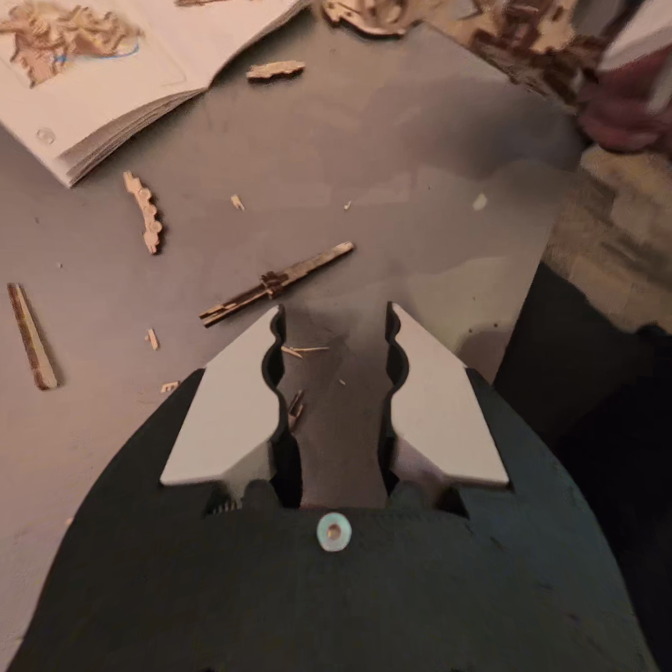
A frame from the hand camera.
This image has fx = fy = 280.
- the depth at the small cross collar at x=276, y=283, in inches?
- 6.1 in
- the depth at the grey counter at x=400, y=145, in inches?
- 6.9 in
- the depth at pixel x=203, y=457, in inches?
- 2.6 in
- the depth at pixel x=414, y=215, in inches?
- 6.9 in
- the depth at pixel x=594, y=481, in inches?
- 6.2 in
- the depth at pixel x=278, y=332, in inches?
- 4.8 in
